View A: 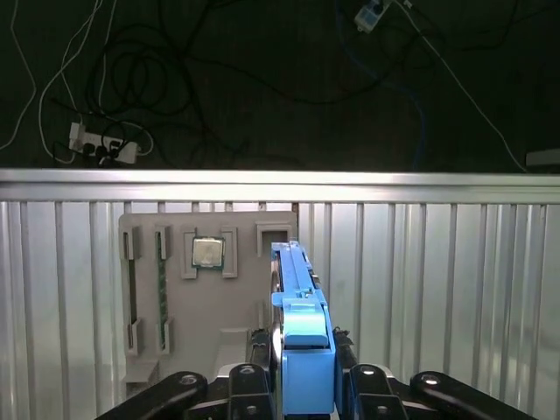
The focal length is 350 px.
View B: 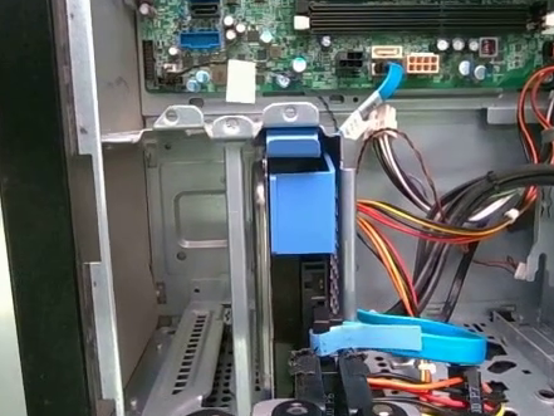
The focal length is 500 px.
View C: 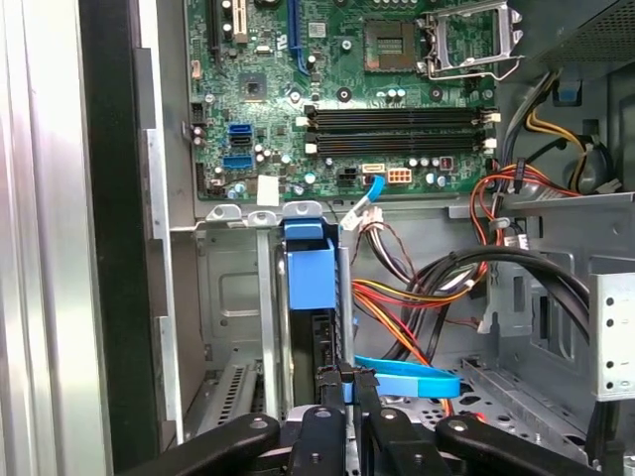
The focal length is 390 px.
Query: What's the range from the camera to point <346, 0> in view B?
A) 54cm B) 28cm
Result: B) 28cm
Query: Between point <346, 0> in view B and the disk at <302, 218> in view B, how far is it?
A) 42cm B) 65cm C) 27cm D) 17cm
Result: D) 17cm
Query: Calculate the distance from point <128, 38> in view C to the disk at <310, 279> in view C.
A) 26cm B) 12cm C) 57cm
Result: B) 12cm
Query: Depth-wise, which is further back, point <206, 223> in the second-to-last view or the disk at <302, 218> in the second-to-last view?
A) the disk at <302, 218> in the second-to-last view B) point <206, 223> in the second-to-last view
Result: B) point <206, 223> in the second-to-last view
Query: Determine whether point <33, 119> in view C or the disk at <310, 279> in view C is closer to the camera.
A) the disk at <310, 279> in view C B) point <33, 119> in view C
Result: A) the disk at <310, 279> in view C
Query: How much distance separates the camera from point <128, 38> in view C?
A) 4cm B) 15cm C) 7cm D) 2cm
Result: B) 15cm
